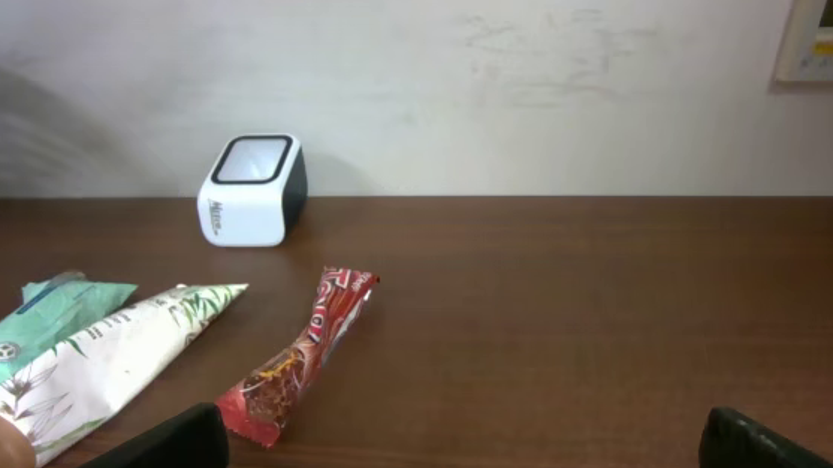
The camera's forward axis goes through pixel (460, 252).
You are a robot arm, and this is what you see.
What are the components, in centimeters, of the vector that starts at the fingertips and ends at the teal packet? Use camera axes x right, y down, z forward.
(-30.9, 0.4, 28.3)
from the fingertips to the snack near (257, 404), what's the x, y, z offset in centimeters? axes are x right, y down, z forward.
(-12.8, 6.1, 21.0)
